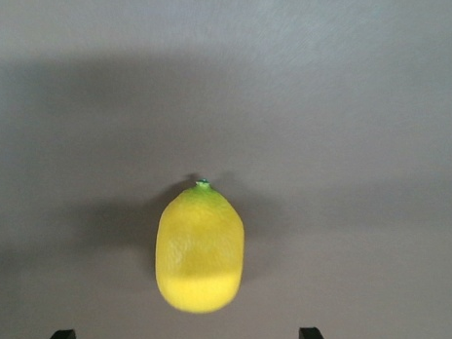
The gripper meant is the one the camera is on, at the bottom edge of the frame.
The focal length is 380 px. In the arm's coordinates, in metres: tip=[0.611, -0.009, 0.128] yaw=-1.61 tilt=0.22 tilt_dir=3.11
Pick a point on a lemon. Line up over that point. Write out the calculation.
Lemon: at (199, 248)
Where the gripper would land: (194, 250)
Gap right in the picture ≈ 0.002 m
Gap up in the picture ≈ 0.001 m
Picture right, in the arm's axes = (cos(yaw), sin(yaw)) = (cos(-1.61), sin(-1.61)) = (-0.039, -0.999)
Picture up, in the arm's axes = (-sin(yaw), cos(yaw)) = (0.999, -0.039)
Move = gap right × picture right + gap up × picture up = 0.002 × (-0.039, -0.999) + 0.001 × (0.999, -0.039) = (0.001, -0.002) m
Goal = tip + move = (0.611, -0.009) + (0.001, -0.002) = (0.612, -0.011) m
Distance to move = √(0.001² + (-0.002)²) = 0.002 m
Lined up to begin with (within 0.02 m)? 0.002 < 0.02, so yes
